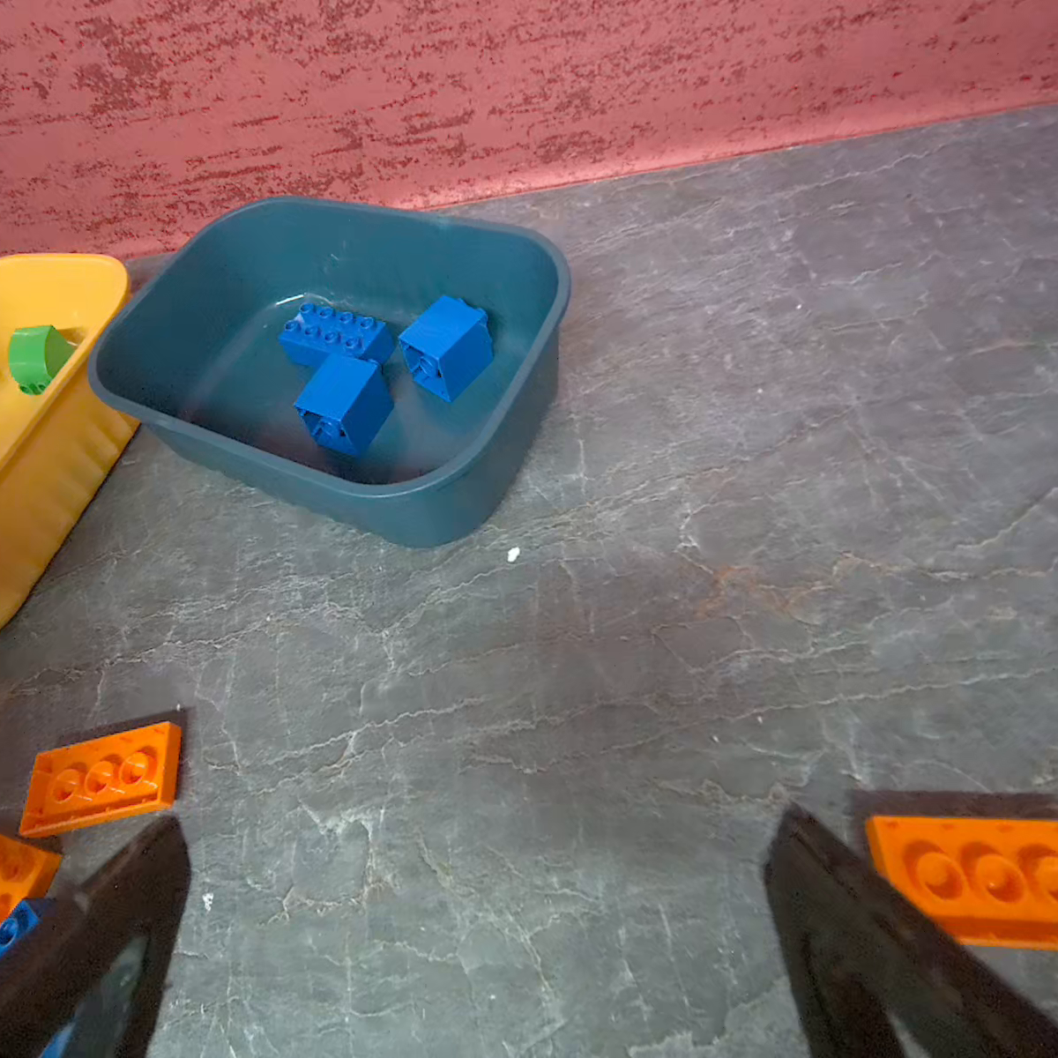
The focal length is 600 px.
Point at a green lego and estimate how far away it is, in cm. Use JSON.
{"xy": [42, 350], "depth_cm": 40.0}
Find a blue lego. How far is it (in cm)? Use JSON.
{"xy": [448, 339], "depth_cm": 31.9}
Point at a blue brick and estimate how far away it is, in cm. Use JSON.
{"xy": [318, 332], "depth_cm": 36.0}
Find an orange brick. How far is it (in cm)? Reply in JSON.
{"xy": [1018, 883], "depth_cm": 17.9}
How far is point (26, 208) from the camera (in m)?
0.503
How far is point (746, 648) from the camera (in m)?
0.242
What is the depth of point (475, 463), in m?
0.238
